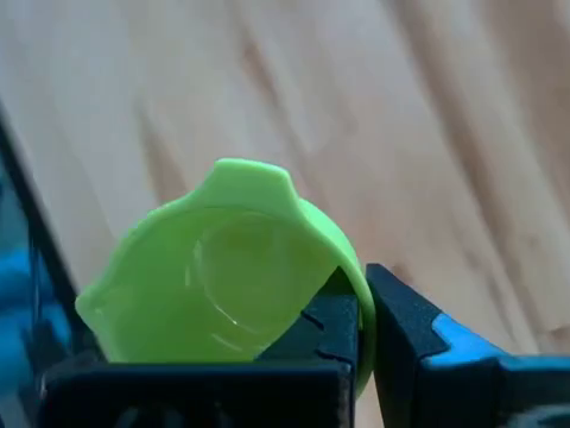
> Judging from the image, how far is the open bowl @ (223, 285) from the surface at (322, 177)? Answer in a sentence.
I'd say 0.154 m.
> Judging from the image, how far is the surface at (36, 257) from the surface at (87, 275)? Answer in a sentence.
I'd say 0.049 m.
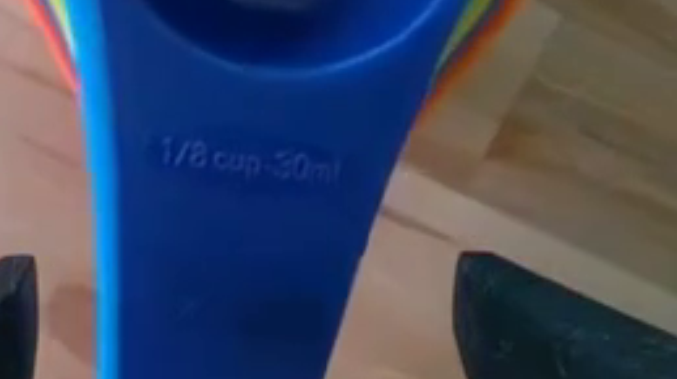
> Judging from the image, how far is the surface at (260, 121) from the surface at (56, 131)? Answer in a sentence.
I'd say 0.086 m.
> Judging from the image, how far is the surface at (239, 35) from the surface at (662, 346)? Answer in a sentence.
I'd say 0.063 m.
